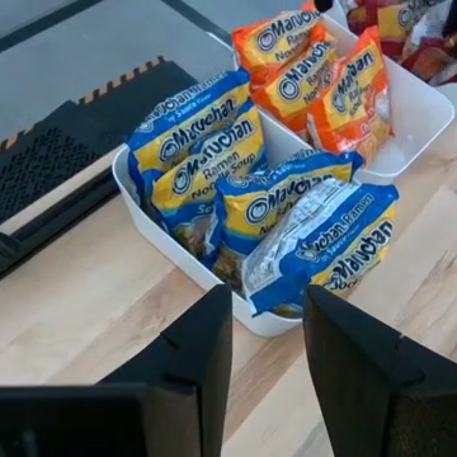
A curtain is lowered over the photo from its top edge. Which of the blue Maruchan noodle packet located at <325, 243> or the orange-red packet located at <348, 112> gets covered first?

The orange-red packet

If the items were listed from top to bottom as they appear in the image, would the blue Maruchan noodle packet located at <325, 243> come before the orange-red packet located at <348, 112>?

No

